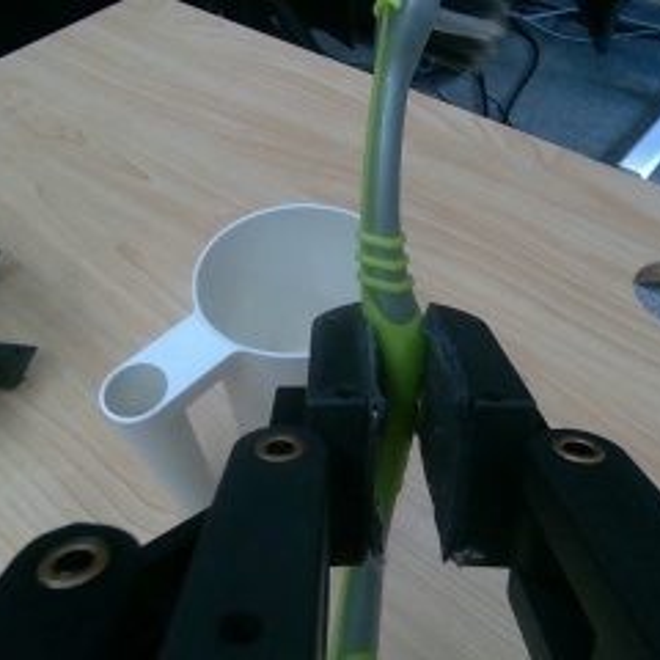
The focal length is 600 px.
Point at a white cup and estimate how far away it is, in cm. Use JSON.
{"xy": [276, 262], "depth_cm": 24.6}
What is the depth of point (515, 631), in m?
0.226
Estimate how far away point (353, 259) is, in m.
0.245
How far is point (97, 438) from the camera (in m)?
0.284
